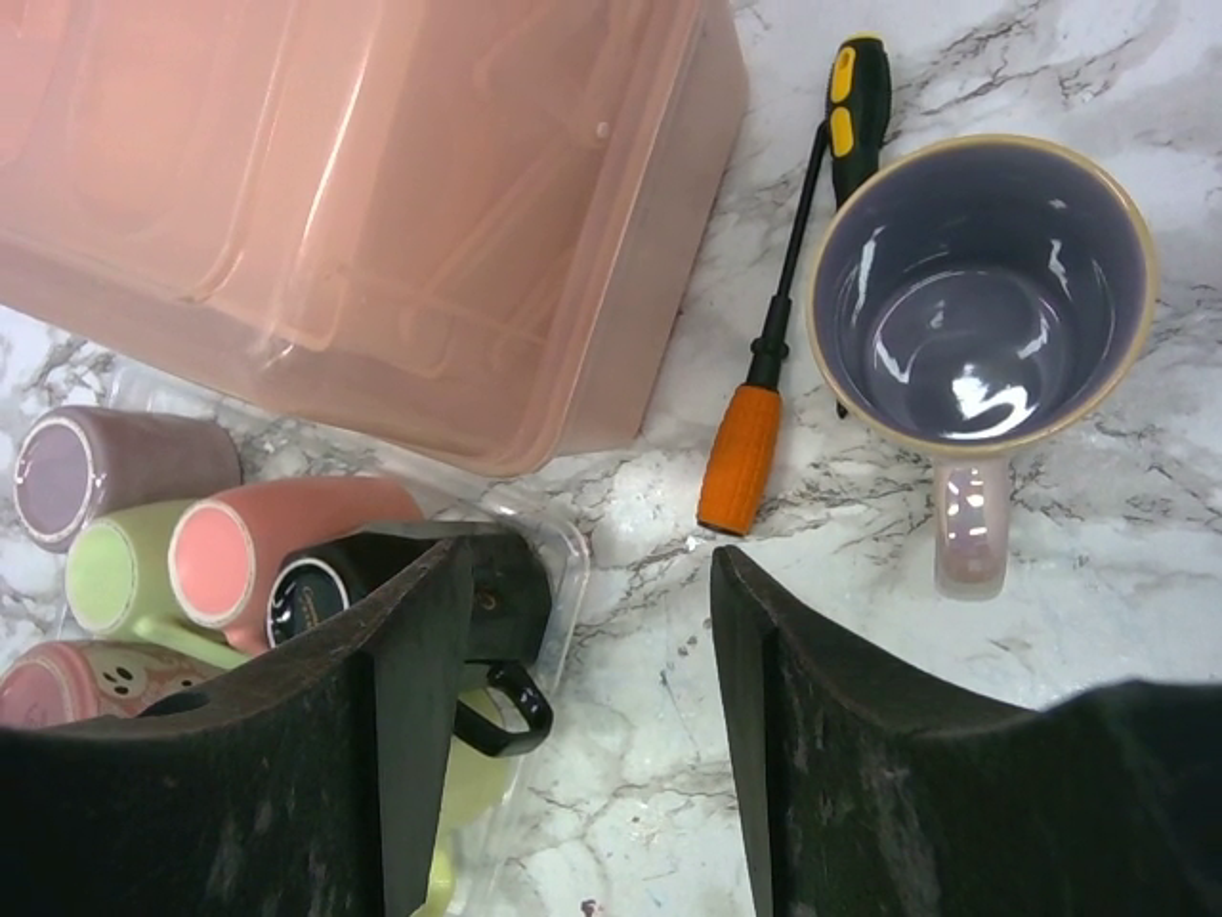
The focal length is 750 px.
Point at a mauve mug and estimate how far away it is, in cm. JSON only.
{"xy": [986, 276], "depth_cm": 28.9}
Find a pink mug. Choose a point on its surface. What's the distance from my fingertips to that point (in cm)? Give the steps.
Where the fingertips would meet: pixel (587, 562), depth ≈ 14.9 cm
Pink mug: pixel (231, 543), depth ≈ 32.6 cm
Ahead = object depth - fingertip depth = 32.6 - 14.9 = 17.7 cm
Right of the fingertips ≈ -16.3 cm
Down from the fingertips ≈ 1.5 cm
Straight-line distance = √(ahead² + right² + down²) = √(17.7² + (-16.3)² + 1.5²) = 24.1 cm
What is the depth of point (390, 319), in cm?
19.8
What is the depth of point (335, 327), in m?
0.18
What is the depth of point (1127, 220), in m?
0.18
